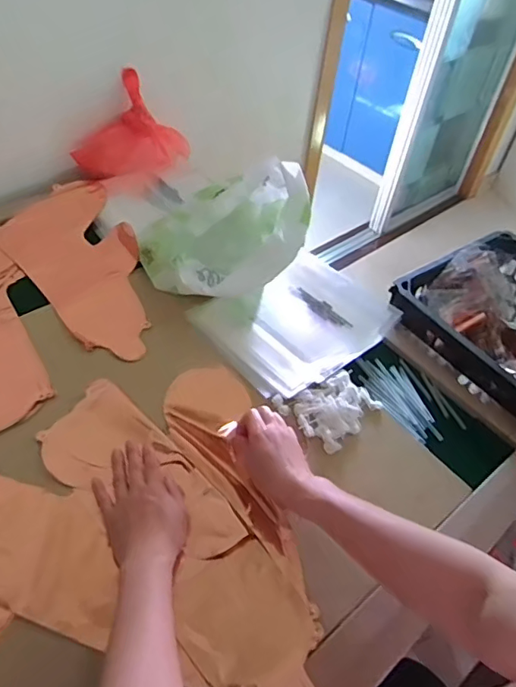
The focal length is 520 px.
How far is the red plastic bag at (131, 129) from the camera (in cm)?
103.0
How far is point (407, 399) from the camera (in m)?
0.75
